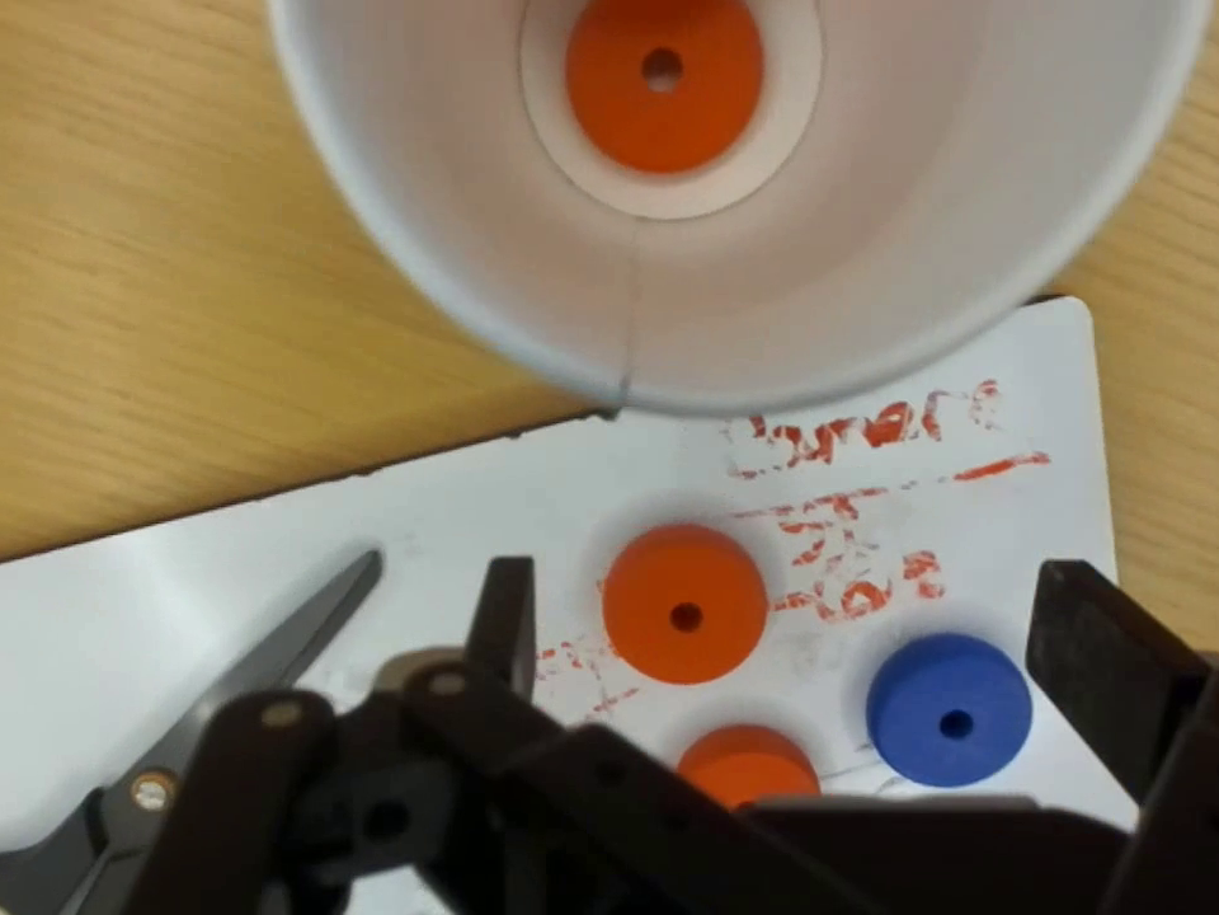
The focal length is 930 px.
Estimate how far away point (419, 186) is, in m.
0.108
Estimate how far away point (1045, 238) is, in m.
0.092
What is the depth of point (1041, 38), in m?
0.109
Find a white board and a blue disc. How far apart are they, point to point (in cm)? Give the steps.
White board: pixel (113, 648), depth ~ 22.4 cm
Blue disc: pixel (949, 688), depth ~ 21.7 cm
Offset across the image ~ 19.8 cm
Depth offset = 22.4 - 21.7 = 0.7 cm
Distance = sqrt(offset across the image**2 + depth offset**2) = sqrt(19.8**2 + 0.7**2) = 19.8 cm
